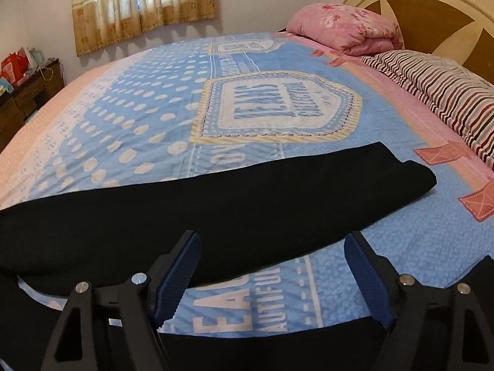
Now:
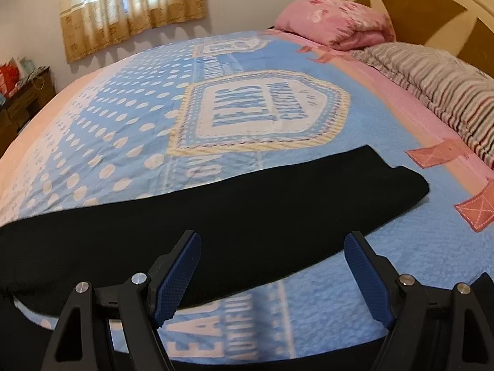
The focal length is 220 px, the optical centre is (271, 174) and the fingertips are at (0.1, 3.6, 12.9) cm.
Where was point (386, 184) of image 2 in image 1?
[397, 176]
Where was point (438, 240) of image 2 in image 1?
[444, 225]
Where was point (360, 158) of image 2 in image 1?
[373, 153]
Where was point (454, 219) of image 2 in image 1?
[458, 209]
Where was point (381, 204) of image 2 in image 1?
[394, 192]
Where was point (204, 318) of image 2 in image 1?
[233, 292]
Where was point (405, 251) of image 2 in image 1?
[416, 233]
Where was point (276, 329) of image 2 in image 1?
[304, 300]
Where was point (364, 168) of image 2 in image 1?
[377, 162]
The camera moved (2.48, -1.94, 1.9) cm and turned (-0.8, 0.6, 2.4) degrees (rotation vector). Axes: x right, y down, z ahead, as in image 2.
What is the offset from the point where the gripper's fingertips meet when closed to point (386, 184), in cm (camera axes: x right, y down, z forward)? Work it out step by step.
Match in image 1: (397, 176)
Lens distortion: too large to triangulate
Depth ≈ 22.4 cm
Right of the camera ≈ 13.0 cm
Down from the camera ≈ 1.1 cm
Offset = (right, down, depth) - fingertips = (13.0, 1.1, 22.4) - (0.1, 3.6, 12.9) = (12.9, -2.5, 9.5) cm
Between the fingers? no
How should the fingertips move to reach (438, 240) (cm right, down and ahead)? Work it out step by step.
Match in image 1: (444, 225)
Lens distortion: too large to triangulate
Depth ≈ 16.5 cm
Right of the camera ≈ 16.6 cm
Down from the camera ≈ 6.5 cm
Offset = (right, down, depth) - fingertips = (16.6, 6.5, 16.5) - (0.1, 3.6, 12.9) = (16.5, 2.9, 3.6) cm
Between the fingers? no
